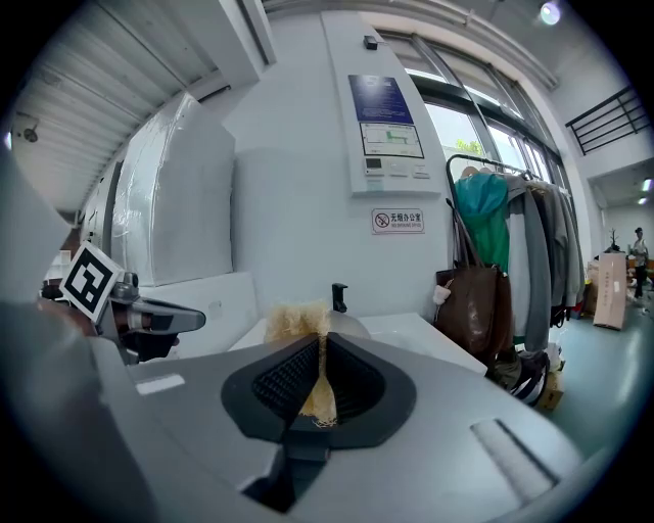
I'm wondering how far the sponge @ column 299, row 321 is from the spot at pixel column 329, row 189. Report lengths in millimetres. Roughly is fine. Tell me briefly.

Around 659 millimeters.

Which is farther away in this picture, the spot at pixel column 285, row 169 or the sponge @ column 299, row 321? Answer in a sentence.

The spot at pixel column 285, row 169 is the more distant one.

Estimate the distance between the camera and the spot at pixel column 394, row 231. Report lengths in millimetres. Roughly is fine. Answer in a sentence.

It's roughly 647 millimeters from the lens.

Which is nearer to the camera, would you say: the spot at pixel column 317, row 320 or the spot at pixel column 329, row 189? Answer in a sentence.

It looks like the spot at pixel column 317, row 320 is nearer.

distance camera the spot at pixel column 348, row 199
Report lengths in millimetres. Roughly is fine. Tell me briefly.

Roughly 660 millimeters.

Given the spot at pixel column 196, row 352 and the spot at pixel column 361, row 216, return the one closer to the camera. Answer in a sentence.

It's the spot at pixel column 196, row 352.

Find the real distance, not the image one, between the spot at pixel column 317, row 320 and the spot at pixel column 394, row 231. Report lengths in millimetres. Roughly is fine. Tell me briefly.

Around 643 millimeters.

